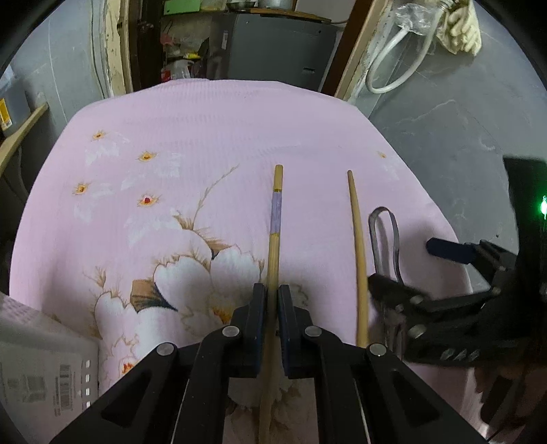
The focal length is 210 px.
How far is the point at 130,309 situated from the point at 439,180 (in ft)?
2.342

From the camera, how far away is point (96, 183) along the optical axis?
4.91 inches

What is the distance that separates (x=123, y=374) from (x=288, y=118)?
0.277 m

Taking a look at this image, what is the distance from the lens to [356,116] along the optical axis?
27.2 cm

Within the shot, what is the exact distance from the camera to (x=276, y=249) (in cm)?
13.7

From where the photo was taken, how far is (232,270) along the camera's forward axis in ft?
0.411

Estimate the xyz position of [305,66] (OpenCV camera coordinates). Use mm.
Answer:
(163, -804, 737)

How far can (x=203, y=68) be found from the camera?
1.019 metres

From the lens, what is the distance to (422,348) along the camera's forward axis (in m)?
0.073

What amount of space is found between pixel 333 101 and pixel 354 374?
1.141 feet

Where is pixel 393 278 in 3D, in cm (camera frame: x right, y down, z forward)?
(9.9, 3.3, 14.7)

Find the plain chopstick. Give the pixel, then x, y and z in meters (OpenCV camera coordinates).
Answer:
(357, 239), at (0.068, 0.001, 0.155)

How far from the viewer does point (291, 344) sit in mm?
78

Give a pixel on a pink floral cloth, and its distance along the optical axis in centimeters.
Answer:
(212, 130), 17.5 centimeters

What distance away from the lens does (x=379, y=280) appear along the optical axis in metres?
0.131

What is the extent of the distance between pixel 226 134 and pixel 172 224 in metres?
0.103

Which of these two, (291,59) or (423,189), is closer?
(423,189)

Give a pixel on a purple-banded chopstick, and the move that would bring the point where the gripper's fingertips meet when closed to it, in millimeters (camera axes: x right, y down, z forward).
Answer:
(276, 219), offset (4, -48, 18)

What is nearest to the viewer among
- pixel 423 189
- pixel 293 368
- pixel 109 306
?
pixel 293 368

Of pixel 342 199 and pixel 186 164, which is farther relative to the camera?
pixel 342 199
